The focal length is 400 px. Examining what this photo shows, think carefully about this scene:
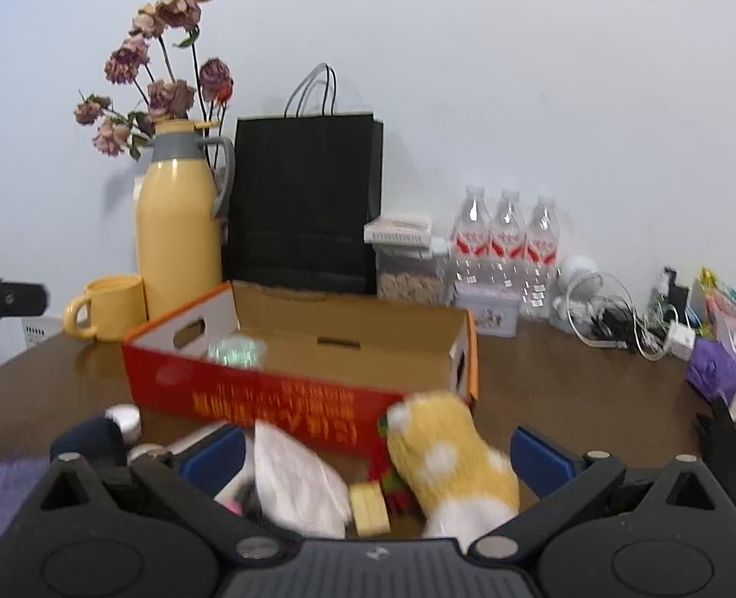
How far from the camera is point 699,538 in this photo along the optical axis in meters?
0.04

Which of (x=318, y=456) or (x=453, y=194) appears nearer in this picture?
(x=318, y=456)

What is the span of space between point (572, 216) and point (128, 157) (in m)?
0.98

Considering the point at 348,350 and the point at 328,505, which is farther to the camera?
the point at 348,350

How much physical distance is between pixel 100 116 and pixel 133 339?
1.917 ft

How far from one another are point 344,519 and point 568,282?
57.7 cm

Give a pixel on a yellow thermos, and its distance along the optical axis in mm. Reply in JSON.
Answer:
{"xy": [176, 233], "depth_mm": 551}

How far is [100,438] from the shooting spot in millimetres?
245

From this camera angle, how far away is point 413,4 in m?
0.62

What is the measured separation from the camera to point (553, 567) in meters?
0.04

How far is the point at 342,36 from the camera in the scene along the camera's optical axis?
26.11 inches

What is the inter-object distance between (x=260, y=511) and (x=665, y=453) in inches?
15.14

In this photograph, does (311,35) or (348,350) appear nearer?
(348,350)

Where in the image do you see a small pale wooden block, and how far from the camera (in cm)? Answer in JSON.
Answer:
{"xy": [371, 509], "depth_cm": 24.0}

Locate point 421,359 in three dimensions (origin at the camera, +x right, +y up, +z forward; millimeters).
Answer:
(68, -76, 505)

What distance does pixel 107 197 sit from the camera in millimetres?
854

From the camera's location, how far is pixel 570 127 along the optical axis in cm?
63.0

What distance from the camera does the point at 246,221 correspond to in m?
0.69

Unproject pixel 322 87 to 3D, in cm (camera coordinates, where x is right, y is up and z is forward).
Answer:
(-8.8, 40.6, 69.9)
